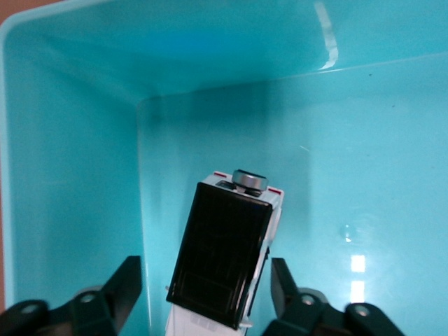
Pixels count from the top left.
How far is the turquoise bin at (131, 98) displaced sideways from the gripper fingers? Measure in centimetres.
left 6.2 centimetres
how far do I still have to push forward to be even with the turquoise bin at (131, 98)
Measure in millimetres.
59 millimetres
